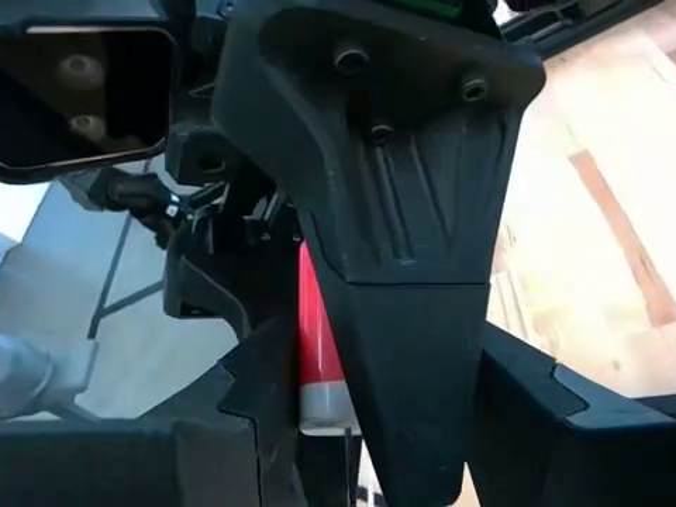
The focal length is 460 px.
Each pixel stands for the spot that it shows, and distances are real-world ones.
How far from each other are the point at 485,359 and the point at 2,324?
4109mm

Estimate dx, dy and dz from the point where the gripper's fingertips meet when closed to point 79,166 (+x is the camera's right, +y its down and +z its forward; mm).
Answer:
(-83, -42, 17)

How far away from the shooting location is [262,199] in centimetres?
14.7

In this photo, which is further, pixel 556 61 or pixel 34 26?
pixel 556 61

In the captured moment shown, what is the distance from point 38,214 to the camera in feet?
13.83

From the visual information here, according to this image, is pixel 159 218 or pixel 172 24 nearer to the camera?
pixel 172 24

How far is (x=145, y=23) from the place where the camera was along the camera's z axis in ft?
0.34

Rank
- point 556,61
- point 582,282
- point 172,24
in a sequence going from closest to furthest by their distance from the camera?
point 172,24
point 582,282
point 556,61

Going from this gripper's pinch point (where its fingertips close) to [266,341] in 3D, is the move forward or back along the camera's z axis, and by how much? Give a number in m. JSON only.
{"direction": "back", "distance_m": 0.026}

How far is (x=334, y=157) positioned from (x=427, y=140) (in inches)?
0.73

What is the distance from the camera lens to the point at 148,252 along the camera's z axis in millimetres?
2650

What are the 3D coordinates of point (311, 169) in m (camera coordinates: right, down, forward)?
(-0.004, -0.014, 0.079)

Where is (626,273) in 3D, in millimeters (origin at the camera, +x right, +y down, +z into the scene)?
(209, 15, 326)

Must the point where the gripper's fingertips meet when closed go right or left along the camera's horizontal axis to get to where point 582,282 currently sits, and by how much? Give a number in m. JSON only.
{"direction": "right", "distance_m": 0.172}

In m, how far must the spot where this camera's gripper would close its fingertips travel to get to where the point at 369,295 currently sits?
0.04

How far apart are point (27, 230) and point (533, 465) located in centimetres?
471.7

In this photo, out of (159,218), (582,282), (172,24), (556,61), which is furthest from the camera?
(159,218)

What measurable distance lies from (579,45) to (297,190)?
0.51 m

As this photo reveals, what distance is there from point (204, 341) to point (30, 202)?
2988 mm

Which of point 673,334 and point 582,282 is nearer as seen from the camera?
point 673,334

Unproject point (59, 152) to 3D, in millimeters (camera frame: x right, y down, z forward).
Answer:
(-73, -26, 120)

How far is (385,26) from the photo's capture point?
0.07m

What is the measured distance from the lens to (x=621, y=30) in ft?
1.46

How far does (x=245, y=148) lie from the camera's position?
8.4 cm

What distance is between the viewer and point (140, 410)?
194.2 centimetres

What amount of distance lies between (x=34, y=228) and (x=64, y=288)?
1395 millimetres

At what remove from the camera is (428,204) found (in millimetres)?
80
